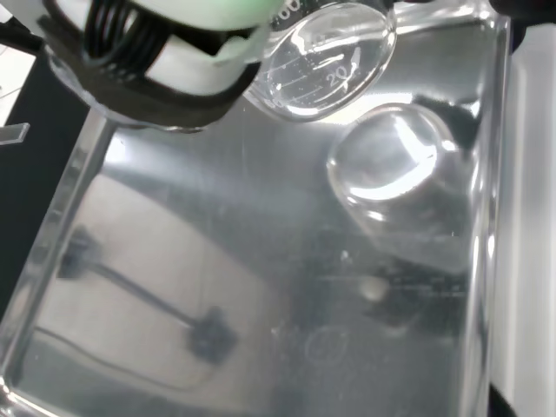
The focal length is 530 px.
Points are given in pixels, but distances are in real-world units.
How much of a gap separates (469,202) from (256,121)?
0.289 ft

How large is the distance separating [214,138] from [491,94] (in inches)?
4.04

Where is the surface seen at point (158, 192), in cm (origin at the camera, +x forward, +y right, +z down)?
(21.4, -4.9, -0.7)

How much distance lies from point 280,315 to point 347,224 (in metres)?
0.035

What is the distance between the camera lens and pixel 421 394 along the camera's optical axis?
0.432 feet

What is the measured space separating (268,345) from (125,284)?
0.071 m

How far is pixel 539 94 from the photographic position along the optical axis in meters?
0.169

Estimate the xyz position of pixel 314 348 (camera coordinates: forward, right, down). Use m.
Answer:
(0.151, 0.010, 0.040)

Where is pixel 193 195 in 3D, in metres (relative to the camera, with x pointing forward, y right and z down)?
(0.203, -0.033, -0.005)

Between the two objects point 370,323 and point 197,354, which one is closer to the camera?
point 370,323

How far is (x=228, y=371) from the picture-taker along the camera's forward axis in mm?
162

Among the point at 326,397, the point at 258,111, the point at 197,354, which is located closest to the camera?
the point at 326,397

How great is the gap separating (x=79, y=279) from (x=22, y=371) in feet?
0.133

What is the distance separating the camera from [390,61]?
0.182 meters

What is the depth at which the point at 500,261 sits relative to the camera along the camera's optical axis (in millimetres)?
146

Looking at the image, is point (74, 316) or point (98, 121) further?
point (98, 121)

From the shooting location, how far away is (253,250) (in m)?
0.177

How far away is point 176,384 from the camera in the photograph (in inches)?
6.69

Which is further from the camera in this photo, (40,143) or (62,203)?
(40,143)

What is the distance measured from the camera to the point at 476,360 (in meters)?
0.131

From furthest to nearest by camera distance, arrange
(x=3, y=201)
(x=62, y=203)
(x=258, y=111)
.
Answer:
(x=3, y=201), (x=62, y=203), (x=258, y=111)

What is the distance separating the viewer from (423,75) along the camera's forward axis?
0.174m

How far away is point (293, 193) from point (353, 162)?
23 mm
